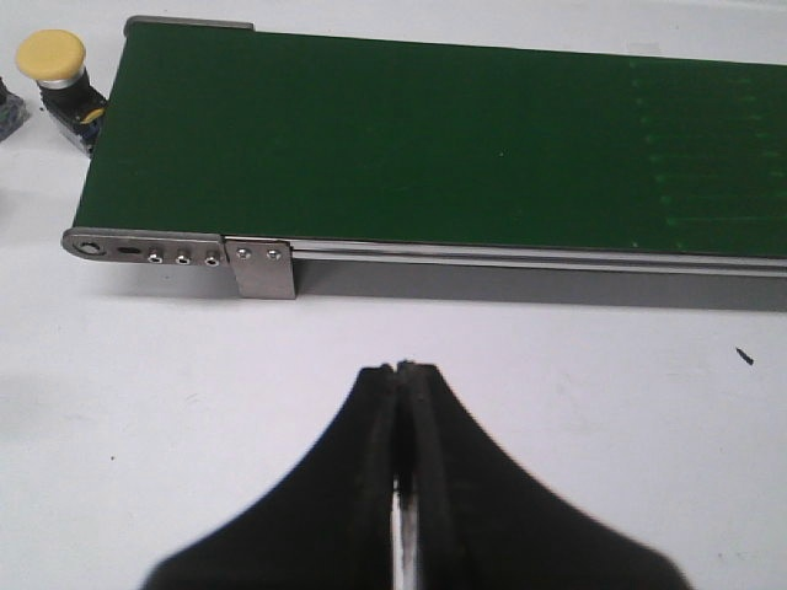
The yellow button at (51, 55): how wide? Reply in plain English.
About 0.038 metres, judging by the image.
